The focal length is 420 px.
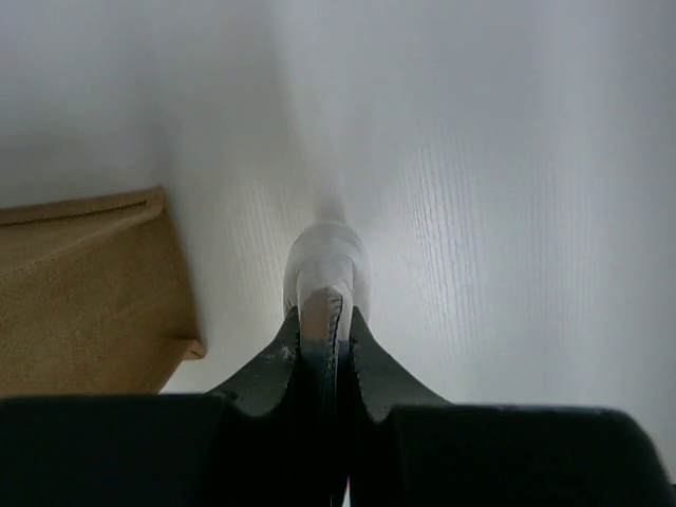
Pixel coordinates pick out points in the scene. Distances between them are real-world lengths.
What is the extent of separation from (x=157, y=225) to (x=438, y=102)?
223 mm

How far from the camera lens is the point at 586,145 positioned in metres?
0.298

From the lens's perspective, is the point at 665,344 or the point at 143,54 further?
the point at 665,344

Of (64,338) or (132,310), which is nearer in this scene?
(64,338)

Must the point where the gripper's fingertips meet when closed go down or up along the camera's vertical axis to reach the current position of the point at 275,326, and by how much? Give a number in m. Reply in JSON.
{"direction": "down", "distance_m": 0.037}

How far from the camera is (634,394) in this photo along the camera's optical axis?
34.8cm

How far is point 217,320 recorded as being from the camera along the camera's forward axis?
341 millimetres

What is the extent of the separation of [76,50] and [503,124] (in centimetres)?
30.9

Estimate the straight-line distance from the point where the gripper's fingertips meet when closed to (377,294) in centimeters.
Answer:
18.6

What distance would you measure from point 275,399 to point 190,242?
0.905 ft

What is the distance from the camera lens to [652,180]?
0.303 metres

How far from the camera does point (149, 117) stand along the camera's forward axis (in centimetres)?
30.1

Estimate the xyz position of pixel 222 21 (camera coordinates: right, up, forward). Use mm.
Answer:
(-80, 163, 283)

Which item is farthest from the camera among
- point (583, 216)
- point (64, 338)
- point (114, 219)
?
point (583, 216)

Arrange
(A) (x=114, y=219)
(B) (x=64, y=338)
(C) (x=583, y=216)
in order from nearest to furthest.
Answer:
1. (B) (x=64, y=338)
2. (A) (x=114, y=219)
3. (C) (x=583, y=216)

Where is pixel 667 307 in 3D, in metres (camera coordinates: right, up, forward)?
(0.264, -0.041, 0.328)

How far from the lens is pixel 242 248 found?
325mm

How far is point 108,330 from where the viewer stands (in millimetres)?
254

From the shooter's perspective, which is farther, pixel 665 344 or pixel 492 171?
pixel 665 344

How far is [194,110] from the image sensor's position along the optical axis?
11.76 inches

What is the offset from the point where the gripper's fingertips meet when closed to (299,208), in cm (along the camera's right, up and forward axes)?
(-2.5, 5.7, 16.6)

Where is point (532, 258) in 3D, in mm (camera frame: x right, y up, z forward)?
(152, -1, 320)

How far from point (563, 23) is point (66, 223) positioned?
372mm

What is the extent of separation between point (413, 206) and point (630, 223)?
16.6 centimetres

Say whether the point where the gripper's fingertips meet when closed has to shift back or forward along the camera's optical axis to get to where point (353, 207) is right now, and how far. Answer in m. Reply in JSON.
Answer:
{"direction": "forward", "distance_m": 0.165}

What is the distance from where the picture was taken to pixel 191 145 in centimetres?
30.5

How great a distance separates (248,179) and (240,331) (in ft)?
0.410
